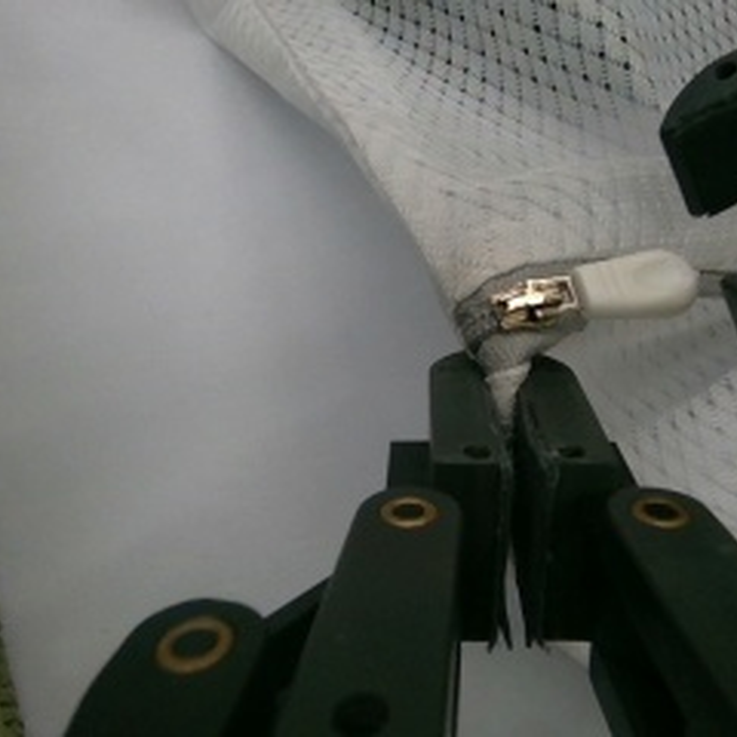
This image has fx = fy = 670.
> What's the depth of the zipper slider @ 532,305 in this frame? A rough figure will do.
Around 8 cm
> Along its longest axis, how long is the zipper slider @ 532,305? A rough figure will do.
Around 1 cm
